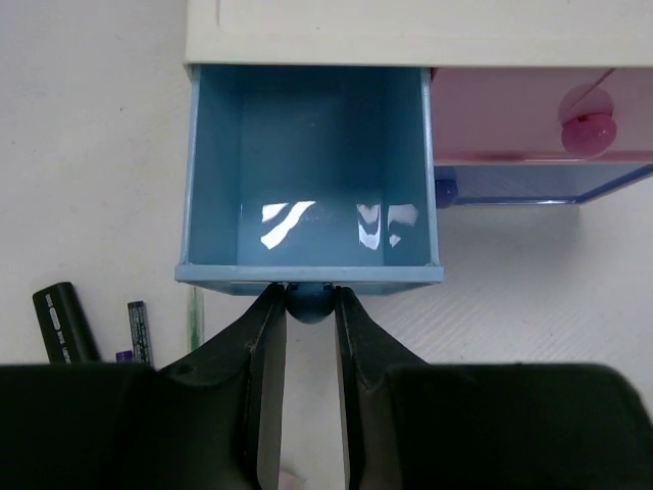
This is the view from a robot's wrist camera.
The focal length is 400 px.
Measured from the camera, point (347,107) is 18.4 centimetres away.
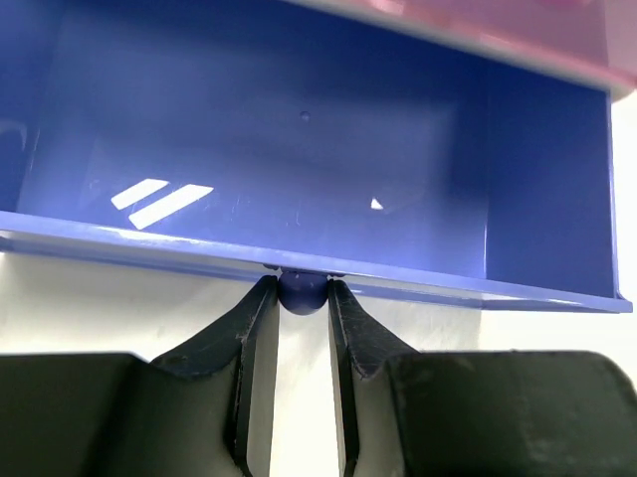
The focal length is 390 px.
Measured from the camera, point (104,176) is 16.3 centimetres away.
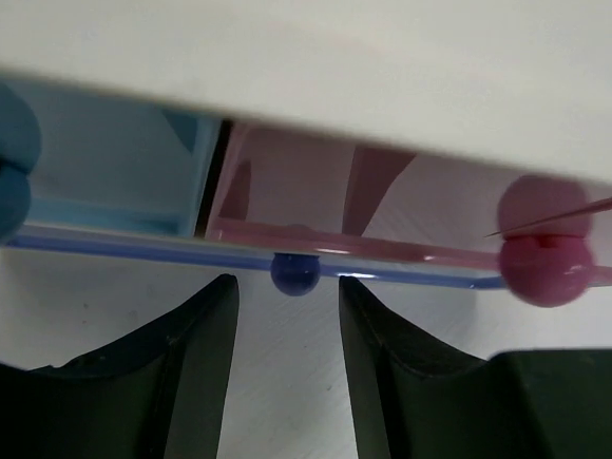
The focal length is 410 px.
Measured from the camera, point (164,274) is 17.9 centimetres away.
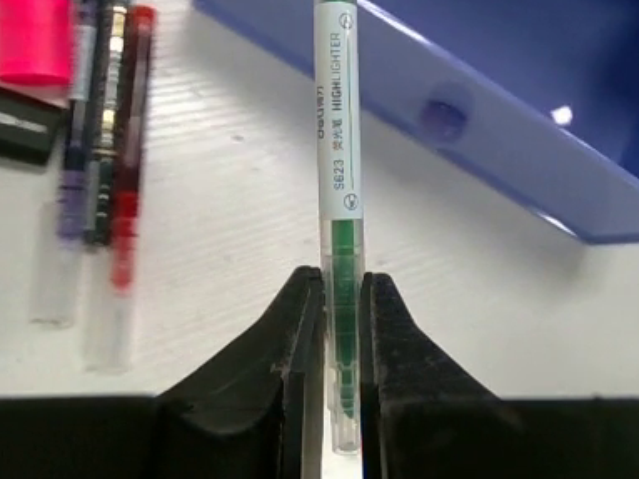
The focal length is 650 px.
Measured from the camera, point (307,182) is 28.5 centimetres away.
